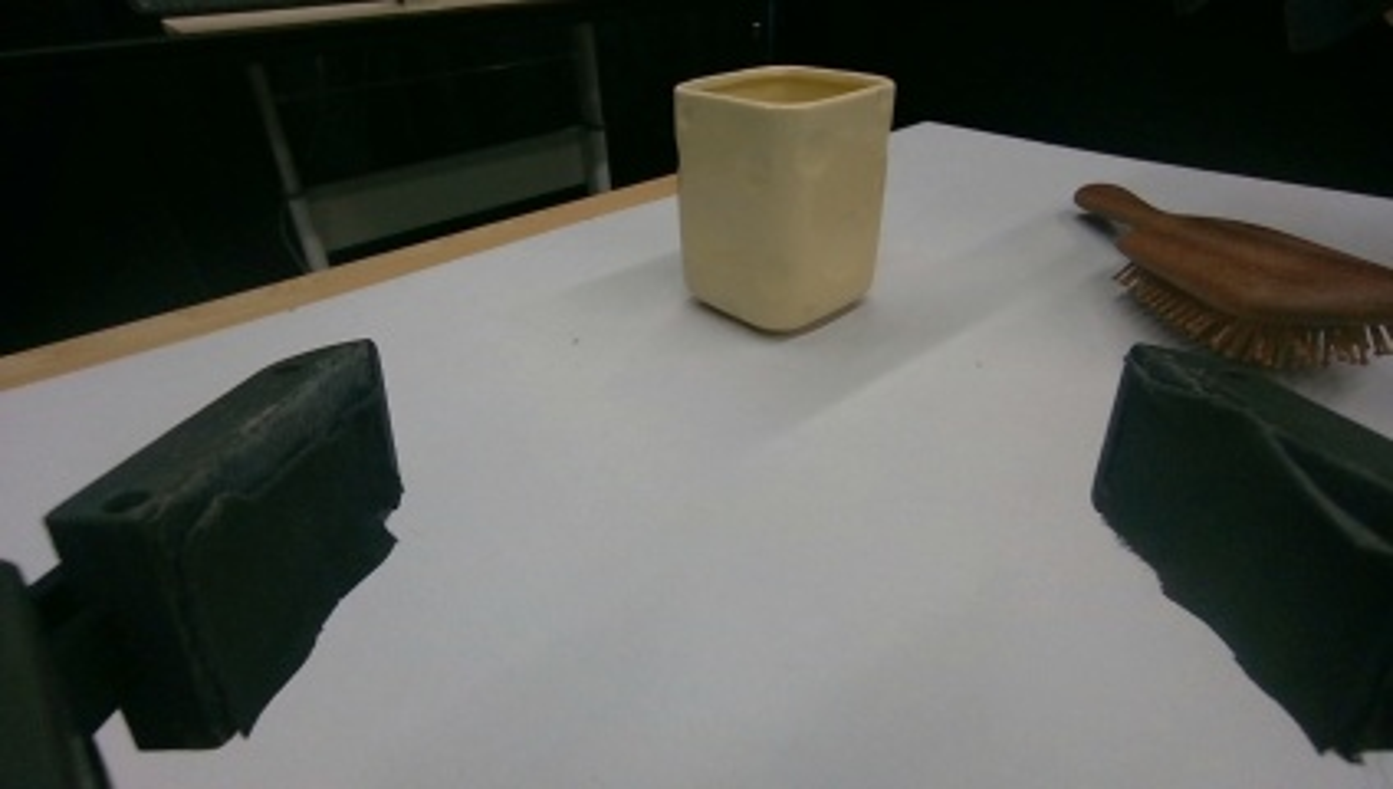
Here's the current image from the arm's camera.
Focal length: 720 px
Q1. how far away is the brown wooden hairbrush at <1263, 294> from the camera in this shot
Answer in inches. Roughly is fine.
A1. Depth: 11 in.

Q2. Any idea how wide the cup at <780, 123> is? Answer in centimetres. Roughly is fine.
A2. Best guess: 10 cm.

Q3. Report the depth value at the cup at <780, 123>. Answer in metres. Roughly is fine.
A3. I'd say 0.29 m.

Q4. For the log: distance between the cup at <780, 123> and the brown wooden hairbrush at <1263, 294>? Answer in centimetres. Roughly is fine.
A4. roughly 21 cm

